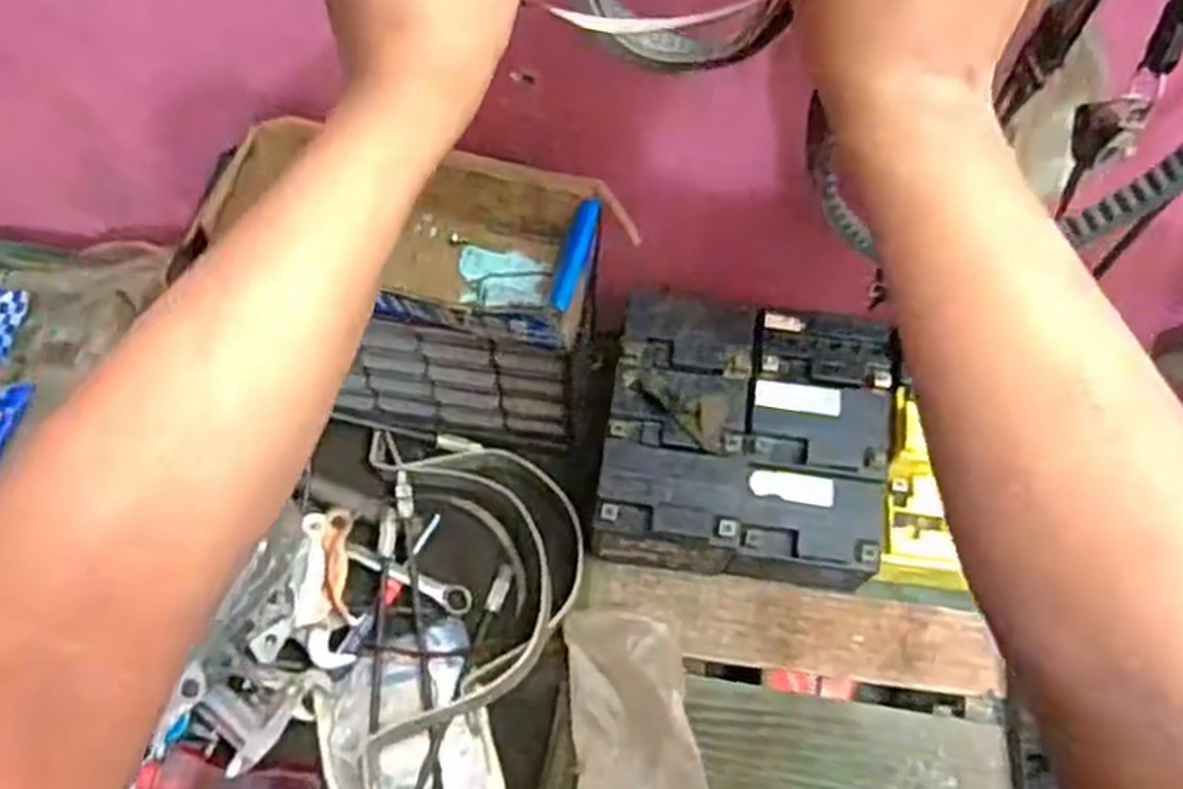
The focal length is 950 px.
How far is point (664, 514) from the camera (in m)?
0.726
